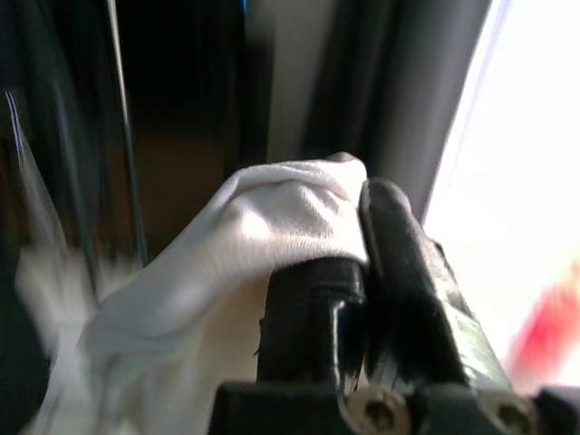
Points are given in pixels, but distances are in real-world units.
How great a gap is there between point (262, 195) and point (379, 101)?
2.782 feet

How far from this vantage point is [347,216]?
0.070 metres

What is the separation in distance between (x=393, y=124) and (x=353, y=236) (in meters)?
0.801

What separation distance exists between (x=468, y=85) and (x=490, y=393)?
0.787m

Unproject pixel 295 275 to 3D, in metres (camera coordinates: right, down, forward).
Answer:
(0.000, 0.010, 0.062)

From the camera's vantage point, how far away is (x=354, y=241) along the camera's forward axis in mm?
65

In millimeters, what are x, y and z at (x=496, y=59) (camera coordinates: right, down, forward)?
(358, -275, 645)

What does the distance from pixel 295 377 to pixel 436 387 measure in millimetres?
25

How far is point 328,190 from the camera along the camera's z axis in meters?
0.074

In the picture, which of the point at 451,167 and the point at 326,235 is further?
the point at 451,167

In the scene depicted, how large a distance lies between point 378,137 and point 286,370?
83.5 cm

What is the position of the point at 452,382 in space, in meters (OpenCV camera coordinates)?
(0.028, 0.030, 0.065)

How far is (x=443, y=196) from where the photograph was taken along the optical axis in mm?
785

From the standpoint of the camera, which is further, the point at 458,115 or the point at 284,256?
the point at 458,115

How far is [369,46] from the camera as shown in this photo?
88.3cm

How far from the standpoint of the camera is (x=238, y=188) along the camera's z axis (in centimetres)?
8.1

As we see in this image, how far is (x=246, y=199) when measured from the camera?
7.6 centimetres

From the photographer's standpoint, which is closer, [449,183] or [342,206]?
[342,206]

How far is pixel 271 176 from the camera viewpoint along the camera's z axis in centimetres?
8.0

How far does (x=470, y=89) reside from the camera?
716mm

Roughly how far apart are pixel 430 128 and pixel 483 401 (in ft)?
2.559
